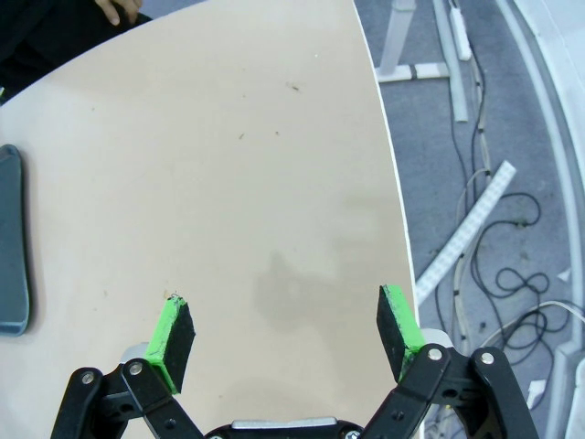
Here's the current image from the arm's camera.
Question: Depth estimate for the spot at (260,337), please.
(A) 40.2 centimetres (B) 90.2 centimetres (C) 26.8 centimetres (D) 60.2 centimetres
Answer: C

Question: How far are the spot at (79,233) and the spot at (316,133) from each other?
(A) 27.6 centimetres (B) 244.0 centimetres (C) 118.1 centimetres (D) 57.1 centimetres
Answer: A

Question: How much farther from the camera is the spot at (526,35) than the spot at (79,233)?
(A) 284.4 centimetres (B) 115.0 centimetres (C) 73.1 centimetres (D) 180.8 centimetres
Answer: C

